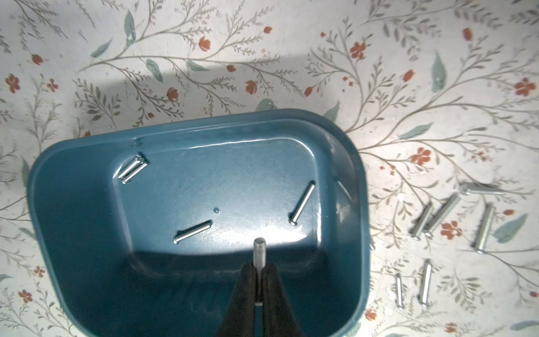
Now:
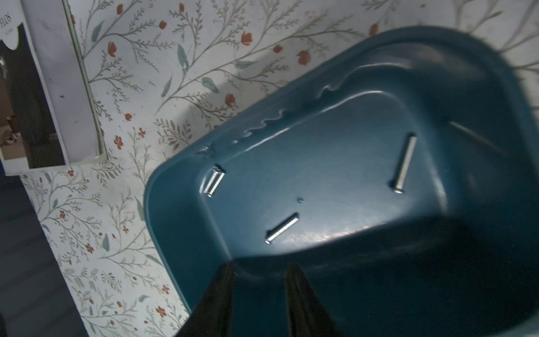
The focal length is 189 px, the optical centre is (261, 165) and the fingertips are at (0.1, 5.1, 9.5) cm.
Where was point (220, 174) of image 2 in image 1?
[142, 164]
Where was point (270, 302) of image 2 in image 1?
[161, 300]
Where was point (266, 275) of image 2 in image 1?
[165, 272]
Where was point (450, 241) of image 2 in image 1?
[316, 268]
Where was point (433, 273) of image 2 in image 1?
[298, 291]
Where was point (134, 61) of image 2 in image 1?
[64, 0]
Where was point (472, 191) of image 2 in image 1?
[337, 234]
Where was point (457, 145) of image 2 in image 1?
[337, 199]
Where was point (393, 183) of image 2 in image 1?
[291, 215]
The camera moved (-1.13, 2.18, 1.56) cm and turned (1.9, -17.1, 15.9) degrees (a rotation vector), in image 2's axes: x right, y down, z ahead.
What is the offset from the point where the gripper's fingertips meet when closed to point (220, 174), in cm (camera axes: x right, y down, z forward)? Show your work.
Match in image 1: (142, 164)
Lens distortion: small
Without the rotation = (142, 164) rotated by (-1.9, 17.1, -15.9) degrees = (214, 192)
Parallax in y = 192 − 174 = 18 px
Pixels from centre = 192 − 165 = 27 px
Depth = (focal length × move down − pixels from centre × move ahead) / parallax = (189 × 2.18 − 27 × 1.56) / 18 = (412.02 − 42.12) / 18 = 369.9 / 18 = 20.5 cm
Right of the camera = (x − centre x) × depth / focal length = (220 − 261) × 20.5 / 189 = -4.4 cm
Down from the camera = (y − centre y) × depth / focal length = (174 − 165) × 20.5 / 189 = 1.0 cm
Offset = (right, down, depth) − fingertips = (-4.4, 1.0, 20.5) − (0.1, 5.1, 9.5) = (-4.5, -4.1, 11.0) cm
Between the fingers? no
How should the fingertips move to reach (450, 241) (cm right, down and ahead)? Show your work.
Match in image 1: (316, 268)
Lens distortion: small, but non-square pixels can throw off triangulation
Estimated depth ≈ 14.7 cm
Right of the camera ≈ 14.8 cm
Down from the camera ≈ 5.5 cm
Offset = (right, down, depth) − fingertips = (14.8, 5.5, 14.7) − (0.1, 5.1, 9.5) = (14.7, 0.4, 5.2) cm
Between the fingers? no
